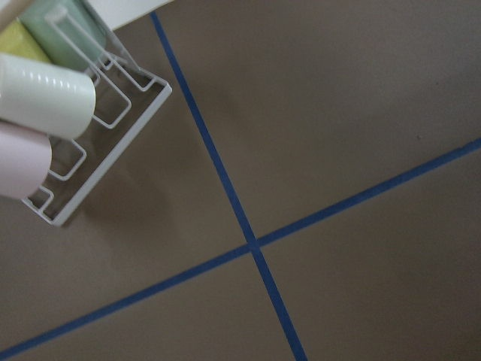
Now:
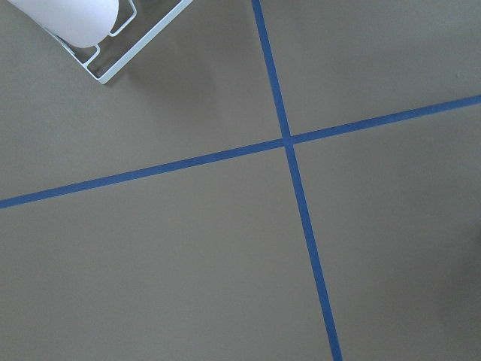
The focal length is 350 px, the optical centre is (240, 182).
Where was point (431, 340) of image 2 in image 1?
out of view
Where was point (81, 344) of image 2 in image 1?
out of view
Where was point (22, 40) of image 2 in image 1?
out of view
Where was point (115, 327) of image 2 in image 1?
out of view
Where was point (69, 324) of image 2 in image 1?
out of view
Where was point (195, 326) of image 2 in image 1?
out of view
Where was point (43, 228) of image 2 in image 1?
out of view
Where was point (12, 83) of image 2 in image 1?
out of view
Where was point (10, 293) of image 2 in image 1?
out of view
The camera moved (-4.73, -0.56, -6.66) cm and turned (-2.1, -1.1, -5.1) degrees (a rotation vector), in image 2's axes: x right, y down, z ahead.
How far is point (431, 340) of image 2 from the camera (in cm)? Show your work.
Match in image 1: out of view, so can't triangulate
Estimated depth ≈ 37.7 cm
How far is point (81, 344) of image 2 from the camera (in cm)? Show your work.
Match in image 1: out of view, so can't triangulate
Estimated depth ≈ 40.3 cm
